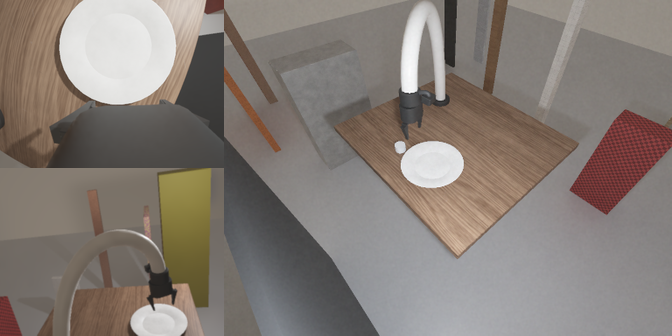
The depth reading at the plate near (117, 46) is 9.9 inches.
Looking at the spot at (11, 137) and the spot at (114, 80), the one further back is the spot at (11, 137).
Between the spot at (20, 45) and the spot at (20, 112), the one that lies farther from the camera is the spot at (20, 112).
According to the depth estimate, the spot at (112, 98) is 10.4 inches from the camera.
